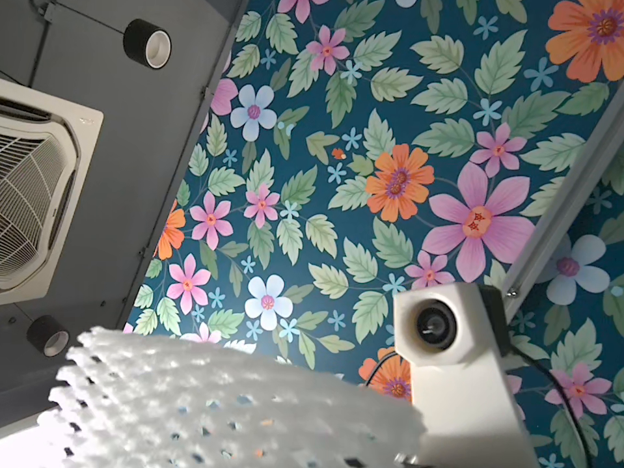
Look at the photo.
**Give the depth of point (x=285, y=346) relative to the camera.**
The camera is 71.0 centimeters from point (x=285, y=346).

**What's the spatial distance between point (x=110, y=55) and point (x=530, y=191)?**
About 218.9 centimeters.

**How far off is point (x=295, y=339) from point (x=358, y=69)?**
Somewhere around 39.4 centimeters.

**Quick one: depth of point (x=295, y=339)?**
Estimated at 70.6 centimeters.

